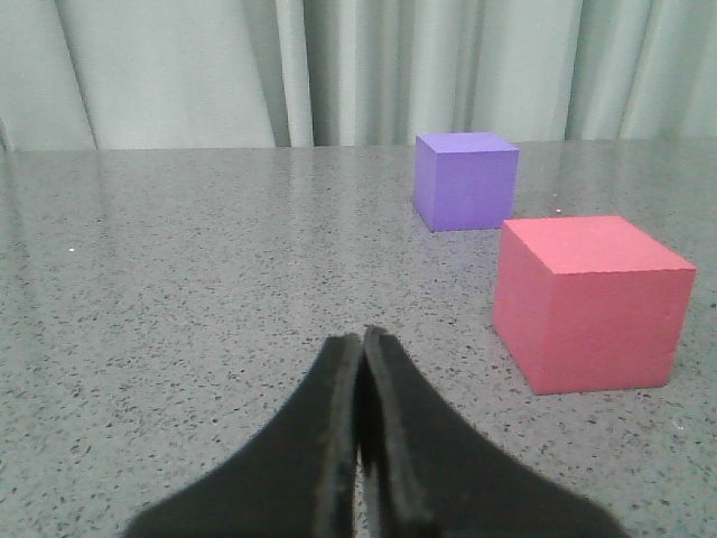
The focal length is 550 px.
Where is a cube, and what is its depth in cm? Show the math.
Position in the image: (594, 296)
Edges: (494, 307), (688, 301)
Size in pixels = sqrt((688 - 494)^2 + (307 - 301)^2) = 194 px
Real size: about 8.5 cm
Distance = focal length * real size / size in pixels = 550 * 8.5 / 194 = 24.1 cm
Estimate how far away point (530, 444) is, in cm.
21.3
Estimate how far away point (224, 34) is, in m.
0.59
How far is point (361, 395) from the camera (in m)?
0.11
